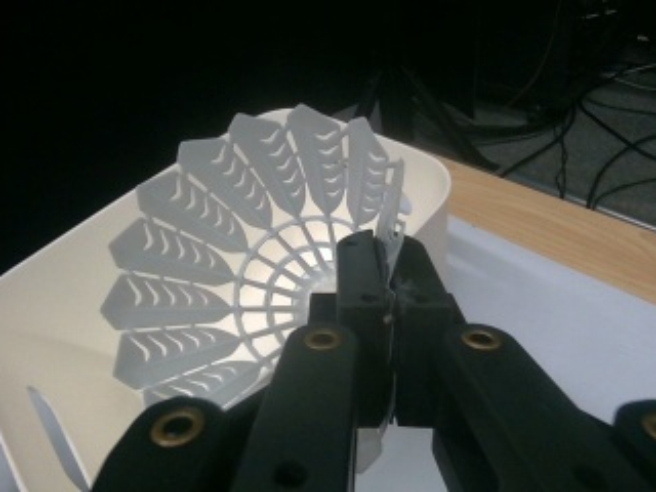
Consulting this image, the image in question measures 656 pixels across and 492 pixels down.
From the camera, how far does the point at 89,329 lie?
324mm

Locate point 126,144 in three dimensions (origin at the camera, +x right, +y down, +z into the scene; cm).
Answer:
(-52.8, -26.6, 116.6)

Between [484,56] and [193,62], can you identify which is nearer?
[193,62]

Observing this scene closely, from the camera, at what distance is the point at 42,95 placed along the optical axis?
1000mm

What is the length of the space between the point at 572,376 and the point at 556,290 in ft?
0.249

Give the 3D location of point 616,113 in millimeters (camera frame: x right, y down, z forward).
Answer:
(980, -450, 1497)

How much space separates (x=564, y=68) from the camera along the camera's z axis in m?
1.330

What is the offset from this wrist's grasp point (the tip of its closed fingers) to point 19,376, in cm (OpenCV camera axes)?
(-18.8, 6.9, 14.5)

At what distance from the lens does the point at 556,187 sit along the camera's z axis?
1327mm

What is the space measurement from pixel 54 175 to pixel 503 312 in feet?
3.664

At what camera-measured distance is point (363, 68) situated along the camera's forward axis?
1542mm

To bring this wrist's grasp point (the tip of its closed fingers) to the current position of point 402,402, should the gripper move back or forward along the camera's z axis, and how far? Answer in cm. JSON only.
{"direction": "back", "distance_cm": 3.2}

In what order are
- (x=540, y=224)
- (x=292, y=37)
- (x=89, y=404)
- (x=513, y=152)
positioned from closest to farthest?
(x=89, y=404) < (x=540, y=224) < (x=292, y=37) < (x=513, y=152)

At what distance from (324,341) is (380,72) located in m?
1.482

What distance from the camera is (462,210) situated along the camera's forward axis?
0.473 m

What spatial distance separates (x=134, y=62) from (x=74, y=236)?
966mm

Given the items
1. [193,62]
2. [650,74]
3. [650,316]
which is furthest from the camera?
[650,74]

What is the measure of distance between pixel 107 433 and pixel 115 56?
102.4 centimetres

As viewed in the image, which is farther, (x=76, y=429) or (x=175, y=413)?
(x=76, y=429)

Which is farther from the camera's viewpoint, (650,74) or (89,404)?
(650,74)

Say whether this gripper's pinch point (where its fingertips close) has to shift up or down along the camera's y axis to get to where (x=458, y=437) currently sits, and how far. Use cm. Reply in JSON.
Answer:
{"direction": "down", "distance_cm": 2.3}

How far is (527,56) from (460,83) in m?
0.208

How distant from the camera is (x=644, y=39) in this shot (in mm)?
1766

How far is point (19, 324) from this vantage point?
0.923ft

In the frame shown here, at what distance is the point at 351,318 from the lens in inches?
3.17

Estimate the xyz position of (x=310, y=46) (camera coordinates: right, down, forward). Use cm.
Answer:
(-5.4, -62.0, 137.8)

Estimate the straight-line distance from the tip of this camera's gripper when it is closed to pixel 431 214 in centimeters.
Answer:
13.5
